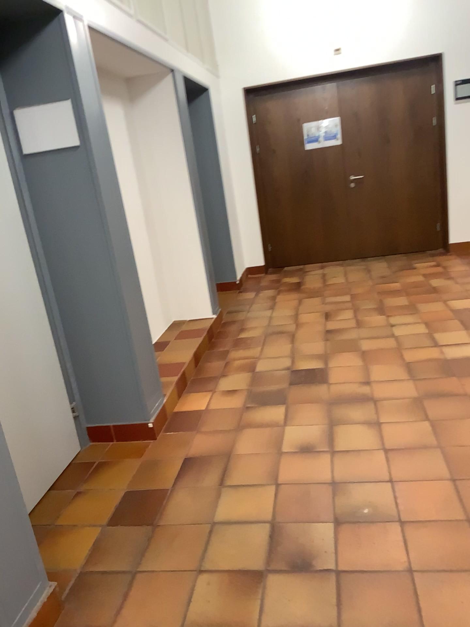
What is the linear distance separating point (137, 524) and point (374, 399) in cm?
148

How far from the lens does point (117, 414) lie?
2912 millimetres

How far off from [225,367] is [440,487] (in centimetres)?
184

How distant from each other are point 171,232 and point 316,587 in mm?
3275

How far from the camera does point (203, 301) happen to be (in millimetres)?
4641

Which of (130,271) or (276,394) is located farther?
(276,394)

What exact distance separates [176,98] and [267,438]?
9.27 ft

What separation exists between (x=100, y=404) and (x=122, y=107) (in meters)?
2.53

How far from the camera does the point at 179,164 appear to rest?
168 inches

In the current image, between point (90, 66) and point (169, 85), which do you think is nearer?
point (90, 66)

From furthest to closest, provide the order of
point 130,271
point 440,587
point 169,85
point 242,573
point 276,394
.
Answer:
point 169,85
point 276,394
point 130,271
point 242,573
point 440,587

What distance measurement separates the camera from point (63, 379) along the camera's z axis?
2.74m

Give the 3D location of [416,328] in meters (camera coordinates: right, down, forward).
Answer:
(1.36, 0.16, 3.86)

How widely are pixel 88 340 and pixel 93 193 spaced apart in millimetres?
781

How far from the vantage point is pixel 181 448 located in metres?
2.75

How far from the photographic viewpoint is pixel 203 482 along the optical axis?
7.90 feet

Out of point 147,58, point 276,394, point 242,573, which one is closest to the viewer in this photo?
point 242,573

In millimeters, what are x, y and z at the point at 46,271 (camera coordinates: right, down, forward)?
(-975, -181, 2693)

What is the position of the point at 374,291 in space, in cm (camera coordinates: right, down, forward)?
(134, -14, 493)

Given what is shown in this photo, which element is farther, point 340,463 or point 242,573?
point 340,463

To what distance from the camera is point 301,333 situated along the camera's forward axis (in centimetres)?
417

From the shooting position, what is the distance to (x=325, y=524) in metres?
2.02

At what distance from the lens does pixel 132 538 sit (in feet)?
6.91
